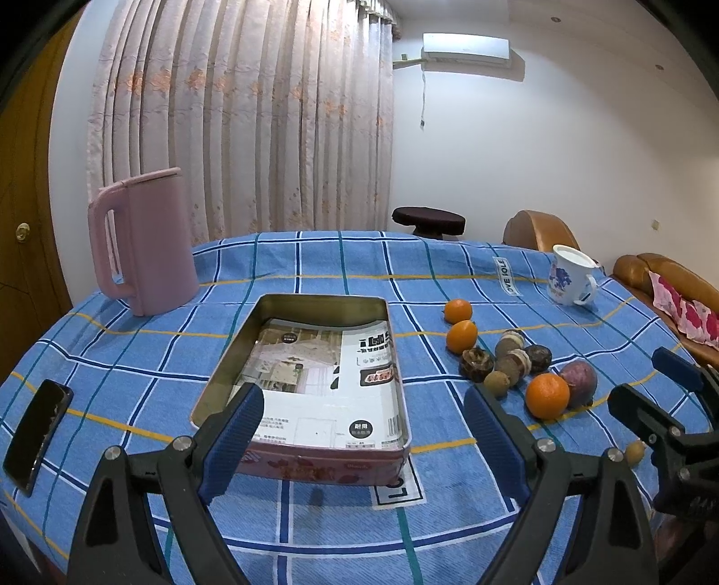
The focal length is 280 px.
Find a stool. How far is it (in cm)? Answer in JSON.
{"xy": [430, 222], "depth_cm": 204.6}
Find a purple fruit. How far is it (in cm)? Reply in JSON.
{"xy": [578, 374], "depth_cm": 21.0}
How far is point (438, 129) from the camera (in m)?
2.163
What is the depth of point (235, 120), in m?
0.948
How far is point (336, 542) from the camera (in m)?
0.127
